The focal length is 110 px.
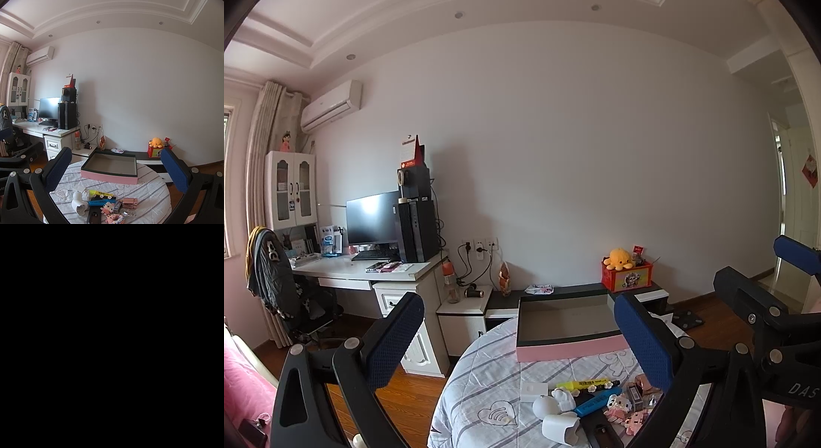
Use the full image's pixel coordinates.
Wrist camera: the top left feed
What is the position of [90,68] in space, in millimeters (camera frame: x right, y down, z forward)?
(-360, -722, 1651)

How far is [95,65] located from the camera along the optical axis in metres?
1.636

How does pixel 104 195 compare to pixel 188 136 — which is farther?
pixel 188 136

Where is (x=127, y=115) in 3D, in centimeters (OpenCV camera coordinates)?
(22.3, 5.7, 156.5)

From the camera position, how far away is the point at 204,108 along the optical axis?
4.383 ft

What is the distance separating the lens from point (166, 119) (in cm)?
147.1

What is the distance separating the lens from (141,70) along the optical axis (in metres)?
1.525

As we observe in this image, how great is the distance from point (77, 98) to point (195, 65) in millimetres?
2201

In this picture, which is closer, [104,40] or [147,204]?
[147,204]

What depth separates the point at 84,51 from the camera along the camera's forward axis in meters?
1.672

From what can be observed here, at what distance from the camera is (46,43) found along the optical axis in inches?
71.40

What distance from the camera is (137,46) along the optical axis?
1524 mm

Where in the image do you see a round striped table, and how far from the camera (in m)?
[152, 191], 0.347 m

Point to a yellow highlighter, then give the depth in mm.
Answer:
[101,193], 337 mm

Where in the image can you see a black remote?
[93, 216]

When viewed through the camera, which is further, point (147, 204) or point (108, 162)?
point (108, 162)

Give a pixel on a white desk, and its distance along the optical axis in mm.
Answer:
[48, 132], 1185 mm

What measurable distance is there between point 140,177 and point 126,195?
159 millimetres

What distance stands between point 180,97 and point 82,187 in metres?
1.713

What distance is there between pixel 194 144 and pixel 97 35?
2661 millimetres

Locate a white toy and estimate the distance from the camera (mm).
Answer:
[78, 203], 238 mm

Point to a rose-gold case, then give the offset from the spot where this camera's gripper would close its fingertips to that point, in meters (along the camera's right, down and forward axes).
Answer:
(130, 202), offset (0.054, 0.270, 0.137)

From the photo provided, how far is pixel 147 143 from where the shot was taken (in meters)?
1.519
